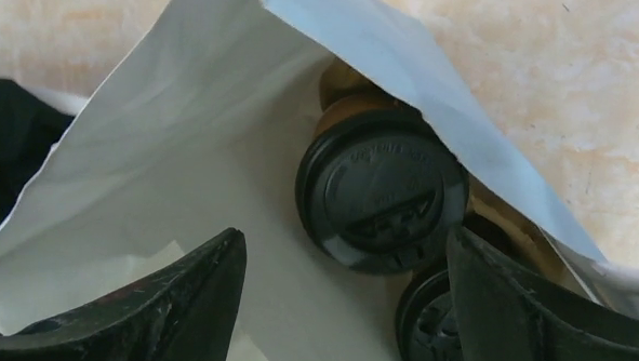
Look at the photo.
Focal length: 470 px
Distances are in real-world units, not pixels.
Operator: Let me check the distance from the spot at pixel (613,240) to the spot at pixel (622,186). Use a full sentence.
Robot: The spot at pixel (613,240) and the spot at pixel (622,186) are 3.9 centimeters apart.
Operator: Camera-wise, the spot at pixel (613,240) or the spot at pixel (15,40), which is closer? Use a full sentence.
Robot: Between the spot at pixel (15,40) and the spot at pixel (613,240), the nearer to the camera turns out to be the spot at pixel (613,240).
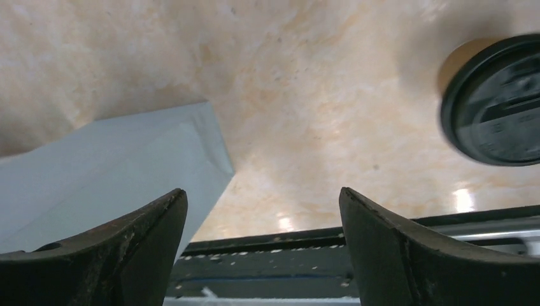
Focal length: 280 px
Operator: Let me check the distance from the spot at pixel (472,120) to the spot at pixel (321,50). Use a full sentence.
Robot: The spot at pixel (472,120) and the spot at pixel (321,50) are 15.3 centimeters apart.
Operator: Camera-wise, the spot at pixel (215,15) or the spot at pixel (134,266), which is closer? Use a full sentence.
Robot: Between the spot at pixel (134,266) and the spot at pixel (215,15), the nearer to the camera turns out to be the spot at pixel (134,266).
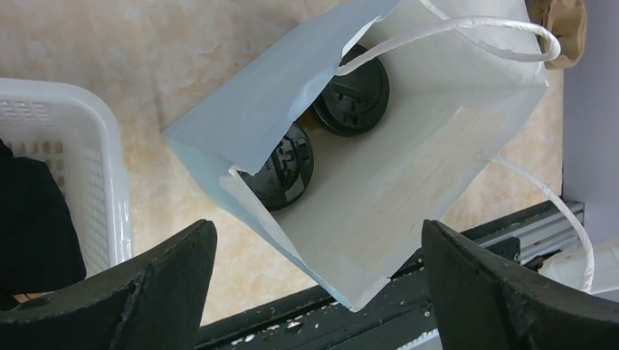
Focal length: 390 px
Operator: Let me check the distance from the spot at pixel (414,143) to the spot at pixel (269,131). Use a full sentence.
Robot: The spot at pixel (414,143) and the spot at pixel (269,131) are 16.0 centimeters apart.
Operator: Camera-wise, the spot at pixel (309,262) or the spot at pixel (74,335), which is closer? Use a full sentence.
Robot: Between the spot at pixel (74,335) and the spot at pixel (309,262), the nearer to the camera turns out to be the spot at pixel (74,335).
